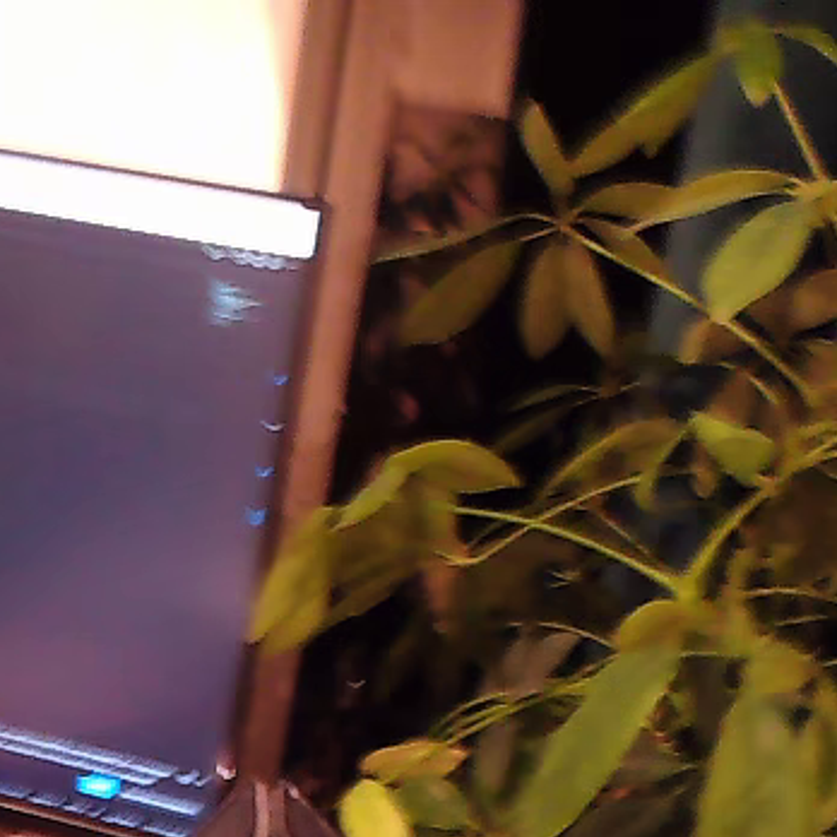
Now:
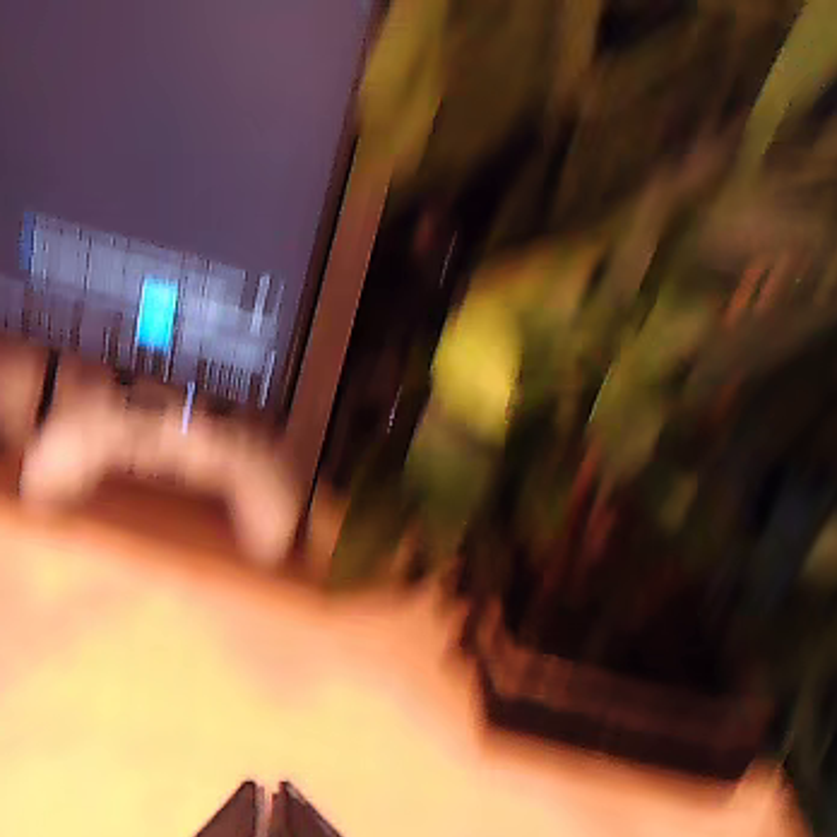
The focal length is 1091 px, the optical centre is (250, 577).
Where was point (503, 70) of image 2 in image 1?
[380, 555]
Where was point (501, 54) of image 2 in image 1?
[376, 546]
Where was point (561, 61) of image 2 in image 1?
[428, 542]
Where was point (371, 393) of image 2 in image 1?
hidden
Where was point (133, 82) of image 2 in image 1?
[67, 610]
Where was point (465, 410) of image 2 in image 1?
out of view
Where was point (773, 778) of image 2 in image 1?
out of view
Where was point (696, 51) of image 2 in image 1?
[540, 529]
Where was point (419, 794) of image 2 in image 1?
out of view
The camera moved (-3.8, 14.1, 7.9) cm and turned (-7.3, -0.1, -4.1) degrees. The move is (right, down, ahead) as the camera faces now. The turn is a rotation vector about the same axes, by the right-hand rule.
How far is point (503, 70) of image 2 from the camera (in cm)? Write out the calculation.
In image 1: (380, 555)
Lens distortion: small
Without the rotation = (380, 555) rotated by (7.3, 0.1, 4.1) degrees = (390, 425)
Parallax in y = 425 - 70 = 355 px
Pixels from centre = 425 - 577 = -152 px
Depth = (focal length * move down - pixels from centre * move ahead) / parallax = (1091 * 14.1 - (-152) * 7.9) / 355 = (15383.1 - (-1200.8)) / 355 = 16583.9 / 355 = 46.7 cm
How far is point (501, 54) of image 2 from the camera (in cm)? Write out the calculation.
In image 1: (376, 546)
Lens distortion: small
Without the rotation = (376, 546) rotated by (7.3, 0.1, 4.1) degrees = (386, 415)
Parallax in y = 415 - 54 = 361 px
Pixels from centre = 415 - 577 = -162 px
Depth = (focal length * move down - pixels from centre * move ahead) / parallax = (1091 * 14.1 - (-162) * 7.9) / 361 = (15383.1 - (-1279.8)) / 361 = 16662.9 / 361 = 46.2 cm
